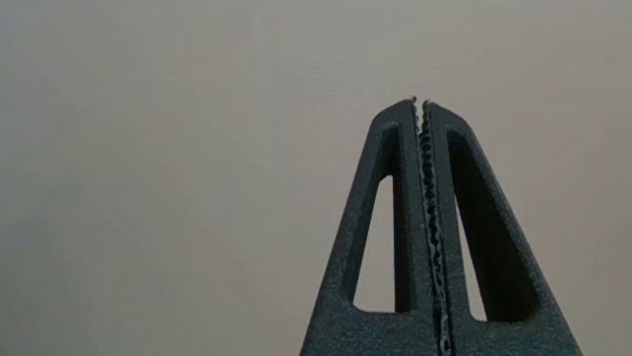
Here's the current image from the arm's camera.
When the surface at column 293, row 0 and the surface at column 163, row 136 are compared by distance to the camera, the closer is the surface at column 293, row 0.
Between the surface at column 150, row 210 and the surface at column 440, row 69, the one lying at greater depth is the surface at column 150, row 210.
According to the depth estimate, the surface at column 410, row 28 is forty-seven centimetres from the camera.
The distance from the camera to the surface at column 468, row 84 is forty-nine centimetres.
